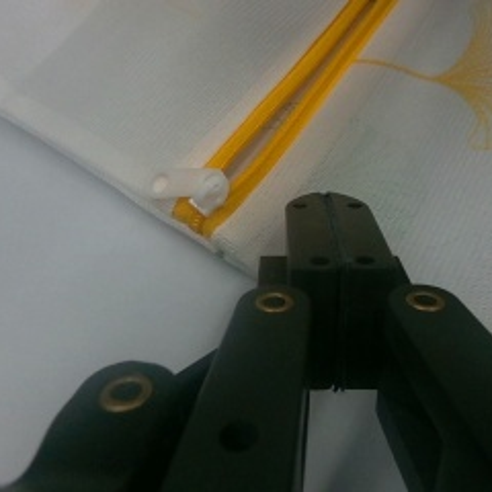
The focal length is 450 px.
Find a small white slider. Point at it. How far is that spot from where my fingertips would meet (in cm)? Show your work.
Where the fingertips would meet: pixel (335, 271), depth ≈ 11.2 cm
Small white slider: pixel (199, 185), depth ≈ 10.1 cm
Forward = object depth - fingertip depth = 10.1 - 11.2 = -1.1 cm
Right of the fingertips ≈ -3.2 cm
Down from the fingertips ≈ -2.0 cm
Distance = sqrt(forward^2 + right^2 + down^2) = sqrt((-1.1)^2 + (-3.2)^2 + (-2.0)^2) = 3.9 cm
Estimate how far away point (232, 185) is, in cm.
10.5
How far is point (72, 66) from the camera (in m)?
0.138
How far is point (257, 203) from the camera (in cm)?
10.5
